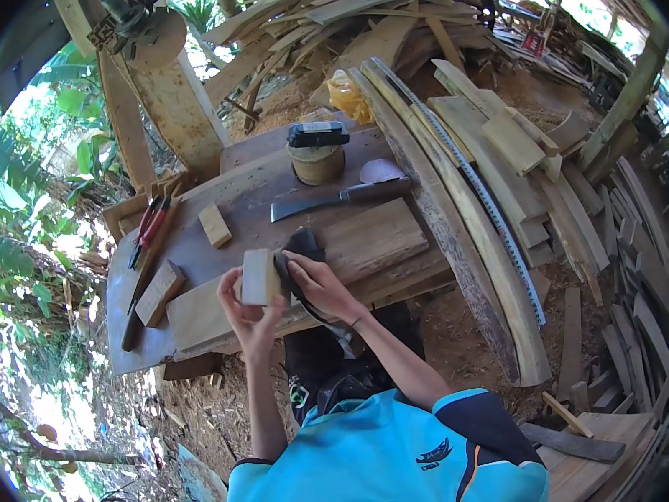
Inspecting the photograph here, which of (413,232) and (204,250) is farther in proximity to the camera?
(204,250)

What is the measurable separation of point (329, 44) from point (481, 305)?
7.545ft

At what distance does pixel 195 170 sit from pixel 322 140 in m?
0.562

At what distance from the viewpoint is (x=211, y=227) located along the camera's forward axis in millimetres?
468

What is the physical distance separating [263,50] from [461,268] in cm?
203.1

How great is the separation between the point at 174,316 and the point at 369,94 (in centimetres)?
67.4

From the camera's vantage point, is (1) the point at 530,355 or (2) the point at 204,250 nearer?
(1) the point at 530,355

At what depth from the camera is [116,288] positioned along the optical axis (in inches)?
18.11

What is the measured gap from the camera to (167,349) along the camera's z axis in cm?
40.5

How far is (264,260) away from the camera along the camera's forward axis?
12.19 inches

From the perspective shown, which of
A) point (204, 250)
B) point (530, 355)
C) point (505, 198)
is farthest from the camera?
point (204, 250)

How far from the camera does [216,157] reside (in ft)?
2.428

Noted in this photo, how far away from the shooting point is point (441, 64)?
1.871 ft

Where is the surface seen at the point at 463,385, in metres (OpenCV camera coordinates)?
(0.597, 0.619, 0.965)

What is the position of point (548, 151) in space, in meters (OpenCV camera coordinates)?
(0.440, -0.209, 0.364)

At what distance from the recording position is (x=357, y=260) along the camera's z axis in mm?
417

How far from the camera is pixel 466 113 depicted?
1.452ft

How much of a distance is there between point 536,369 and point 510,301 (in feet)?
0.416

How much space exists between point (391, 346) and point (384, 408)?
0.105 metres

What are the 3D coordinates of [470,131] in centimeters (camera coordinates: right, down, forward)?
(27.6, -24.5, 43.3)

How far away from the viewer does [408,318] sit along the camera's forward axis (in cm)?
58.4

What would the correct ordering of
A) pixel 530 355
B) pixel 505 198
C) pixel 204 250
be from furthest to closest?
pixel 204 250 > pixel 505 198 > pixel 530 355
